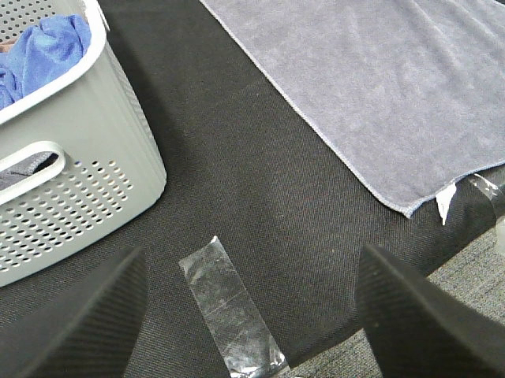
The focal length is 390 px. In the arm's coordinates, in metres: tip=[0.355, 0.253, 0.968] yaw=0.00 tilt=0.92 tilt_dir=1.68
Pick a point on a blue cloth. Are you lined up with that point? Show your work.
Blue cloth: pixel (48, 49)
Where the gripper would land if lowered vertically: (281, 360)
Error right in the picture ~ -0.249 m
Error up in the picture ~ 0.313 m
Picture right, in the arm's axes = (cos(yaw), sin(yaw)) = (cos(0.00), sin(0.00)) = (1.000, 0.000)
Picture up, in the arm's axes = (-sin(yaw), cos(yaw)) = (0.000, 1.000)
Move = error right * picture right + error up * picture up = -0.249 * (1.000, 0.000) + 0.313 * (0.000, 1.000) = (-0.249, 0.313) m
Target = tip + move = (0.355, 0.253) + (-0.249, 0.313) = (0.106, 0.566) m
Distance to move = sqrt((-0.249)**2 + 0.313**2) = 0.400 m
Lined up (within 0.02 m)? 0.400 >= 0.02, so no
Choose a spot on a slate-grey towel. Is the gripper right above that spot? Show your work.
Slate-grey towel: pixel (397, 80)
Where the gripper would land if lowered vertically: (281, 360)
Error right in the picture ~ 0.147 m
Error up in the picture ~ 0.299 m
Picture right, in the arm's axes = (cos(yaw), sin(yaw)) = (cos(0.00), sin(0.00)) = (1.000, 0.000)
Picture up, in the arm's axes = (-sin(yaw), cos(yaw)) = (0.000, 1.000)
Move = error right * picture right + error up * picture up = 0.147 * (1.000, 0.000) + 0.299 * (0.000, 1.000) = (0.147, 0.299) m
Target = tip + move = (0.355, 0.253) + (0.147, 0.299) = (0.502, 0.552) m
Distance to move = sqrt(0.147**2 + 0.299**2) = 0.333 m
Lined up (within 0.02 m)? 0.333 >= 0.02, so no
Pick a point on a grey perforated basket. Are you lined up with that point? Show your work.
Grey perforated basket: pixel (107, 175)
Where the gripper would land if lowered vertically: (281, 360)
Error right in the picture ~ -0.141 m
Error up in the picture ~ 0.136 m
Picture right, in the arm's axes = (cos(yaw), sin(yaw)) = (cos(0.00), sin(0.00)) = (1.000, 0.000)
Picture up, in the arm's axes = (-sin(yaw), cos(yaw)) = (0.000, 1.000)
Move = error right * picture right + error up * picture up = -0.141 * (1.000, 0.000) + 0.136 * (0.000, 1.000) = (-0.141, 0.136) m
Target = tip + move = (0.355, 0.253) + (-0.141, 0.136) = (0.214, 0.389) m
Distance to move = sqrt((-0.141)**2 + 0.136**2) = 0.196 m
Lined up (within 0.02 m)? 0.196 >= 0.02, so no
